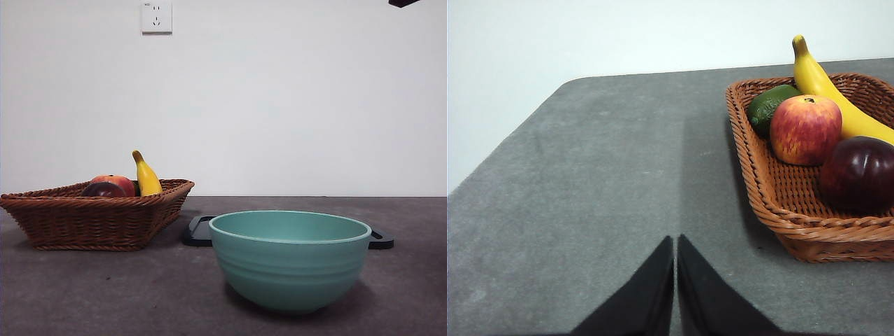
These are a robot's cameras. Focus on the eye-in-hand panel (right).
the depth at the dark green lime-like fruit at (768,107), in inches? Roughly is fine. 14
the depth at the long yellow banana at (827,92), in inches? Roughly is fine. 14
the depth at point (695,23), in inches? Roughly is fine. 26
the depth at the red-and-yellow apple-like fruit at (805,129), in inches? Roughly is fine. 12
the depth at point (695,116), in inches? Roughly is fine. 20
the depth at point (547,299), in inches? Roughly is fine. 9
